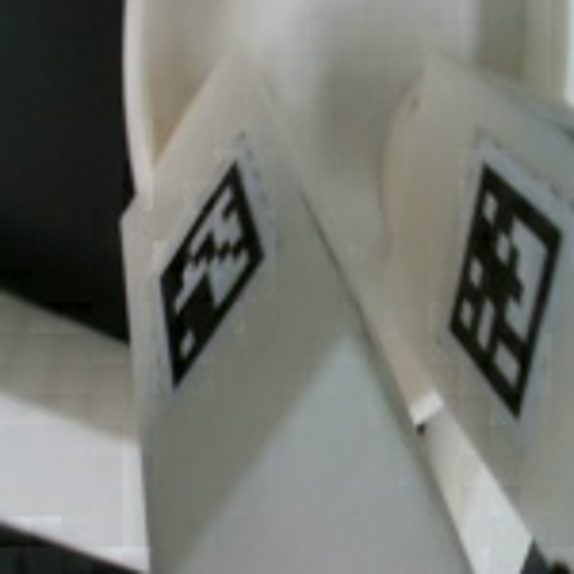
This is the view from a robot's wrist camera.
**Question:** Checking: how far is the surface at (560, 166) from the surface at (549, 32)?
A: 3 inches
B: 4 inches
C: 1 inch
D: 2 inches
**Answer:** D

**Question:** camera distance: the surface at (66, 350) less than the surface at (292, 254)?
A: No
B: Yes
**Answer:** A

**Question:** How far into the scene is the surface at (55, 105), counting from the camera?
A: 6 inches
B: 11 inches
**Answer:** A

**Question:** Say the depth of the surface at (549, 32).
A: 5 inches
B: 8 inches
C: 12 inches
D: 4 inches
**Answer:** A

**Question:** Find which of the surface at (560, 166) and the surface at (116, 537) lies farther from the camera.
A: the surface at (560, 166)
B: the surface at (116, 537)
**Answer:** B

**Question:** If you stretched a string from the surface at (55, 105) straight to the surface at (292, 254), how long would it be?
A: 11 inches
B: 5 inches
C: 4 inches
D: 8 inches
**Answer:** C

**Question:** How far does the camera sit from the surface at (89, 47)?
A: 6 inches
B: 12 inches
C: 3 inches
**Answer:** A

